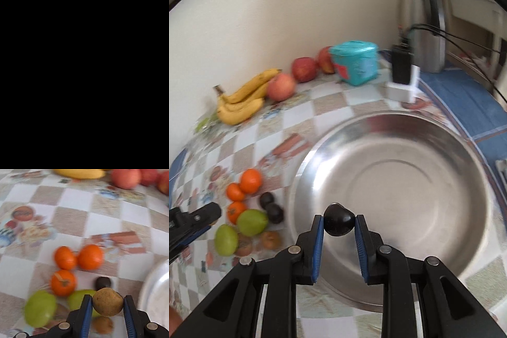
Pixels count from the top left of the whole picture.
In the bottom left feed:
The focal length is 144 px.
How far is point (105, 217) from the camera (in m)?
0.272
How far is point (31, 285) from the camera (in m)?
0.188
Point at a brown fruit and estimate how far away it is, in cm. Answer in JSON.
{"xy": [108, 302], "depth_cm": 11.3}
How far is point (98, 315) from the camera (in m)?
0.171
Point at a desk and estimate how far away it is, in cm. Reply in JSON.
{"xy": [71, 227], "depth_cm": 24.5}
